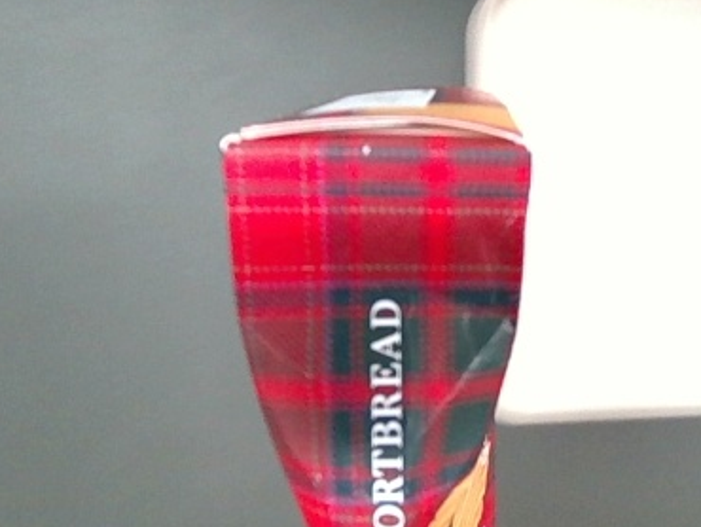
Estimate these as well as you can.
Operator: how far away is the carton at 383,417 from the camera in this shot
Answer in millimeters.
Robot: Around 100 millimetres.
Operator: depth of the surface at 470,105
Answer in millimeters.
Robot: Around 107 millimetres.
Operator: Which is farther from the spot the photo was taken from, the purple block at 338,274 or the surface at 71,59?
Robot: I can't see the purple block here.
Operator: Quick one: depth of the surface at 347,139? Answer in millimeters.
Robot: Around 96 millimetres.
